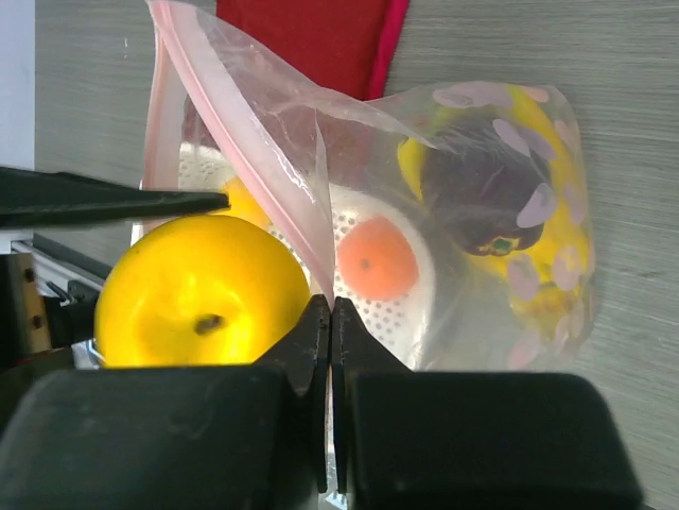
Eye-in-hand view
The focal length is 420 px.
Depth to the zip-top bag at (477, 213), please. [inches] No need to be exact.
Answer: It's 14in away.
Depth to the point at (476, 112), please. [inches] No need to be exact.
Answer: It's 14in away.
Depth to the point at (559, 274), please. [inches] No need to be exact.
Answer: It's 13in away.
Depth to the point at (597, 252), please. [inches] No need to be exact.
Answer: It's 13in away.
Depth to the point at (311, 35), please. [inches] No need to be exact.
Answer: It's 16in away.
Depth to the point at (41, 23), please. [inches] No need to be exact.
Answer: It's 26in away.
